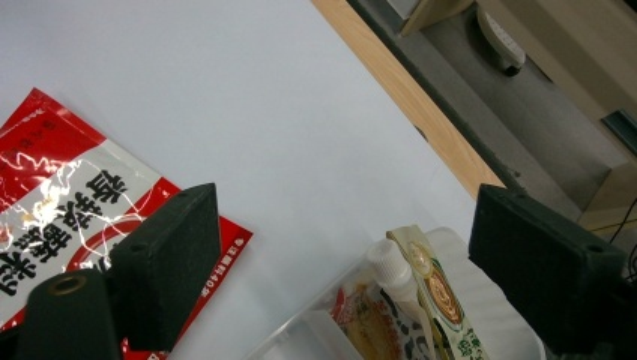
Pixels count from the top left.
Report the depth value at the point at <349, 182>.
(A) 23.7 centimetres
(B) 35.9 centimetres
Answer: B
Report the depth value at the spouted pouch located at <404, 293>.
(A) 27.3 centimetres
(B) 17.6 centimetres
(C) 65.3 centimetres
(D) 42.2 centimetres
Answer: B
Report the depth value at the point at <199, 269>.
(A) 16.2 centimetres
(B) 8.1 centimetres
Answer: B
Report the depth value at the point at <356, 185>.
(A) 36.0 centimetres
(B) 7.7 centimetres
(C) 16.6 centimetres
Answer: A
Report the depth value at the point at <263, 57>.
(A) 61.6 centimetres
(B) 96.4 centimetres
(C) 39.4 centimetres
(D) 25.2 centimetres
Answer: C
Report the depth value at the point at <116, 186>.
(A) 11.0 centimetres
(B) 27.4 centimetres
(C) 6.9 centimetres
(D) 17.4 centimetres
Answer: B
